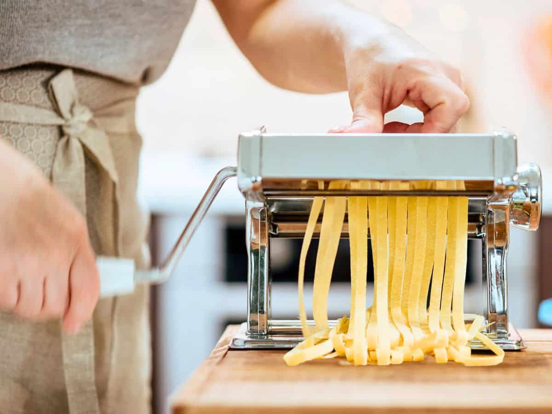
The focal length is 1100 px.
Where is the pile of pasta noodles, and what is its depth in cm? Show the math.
Pixel: (397, 280)
Endpoints: (372, 182), (408, 360)
Size in the image = √((408 − 372)² + (360 − 182)²) = 182 px
Real size ≈ 13.0 cm
Distance = focal length × real size / size in the image = 1100 × 13.0 / 182 = 78.6 cm
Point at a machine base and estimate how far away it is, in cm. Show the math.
Pixel: (293, 337)
Endpoints: (233, 337), (522, 342)
Size in the image = √((522 − 233)² + (342 − 337)²) = 289 px
Real size ≈ 21.1 cm
Distance = focal length × real size / size in the image = 1100 × 21.1 / 289 = 80.3 cm
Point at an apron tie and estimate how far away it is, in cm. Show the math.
Pixel: (77, 141)
Endpoints: (65, 69), (85, 214)
Size in the image = √((85 − 65)² + (214 − 69)²) = 146 px
Real size ≈ 12.0 cm
Distance = focal length × real size / size in the image = 1100 × 12.0 / 146 = 90.4 cm
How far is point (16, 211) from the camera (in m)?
0.74
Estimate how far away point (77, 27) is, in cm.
89.5
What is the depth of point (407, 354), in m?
0.74
